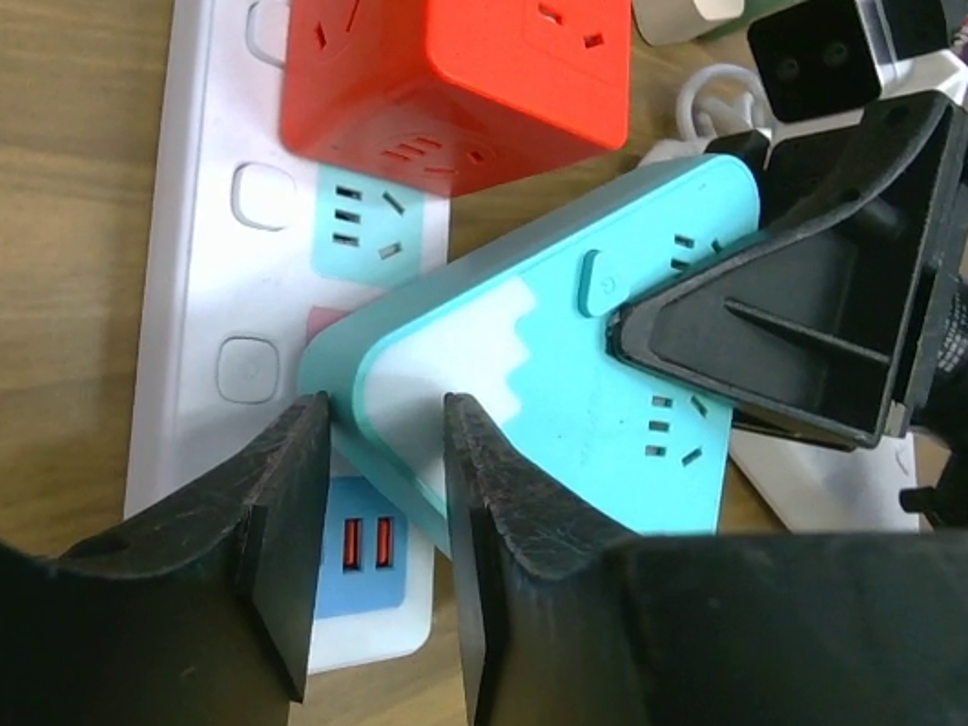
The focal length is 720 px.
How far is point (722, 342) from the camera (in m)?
0.189
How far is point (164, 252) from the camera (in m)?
0.168
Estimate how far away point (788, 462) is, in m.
0.316
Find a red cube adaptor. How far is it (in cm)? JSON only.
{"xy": [458, 42], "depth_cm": 14.2}
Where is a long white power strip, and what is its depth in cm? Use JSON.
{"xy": [252, 263], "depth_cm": 16.9}
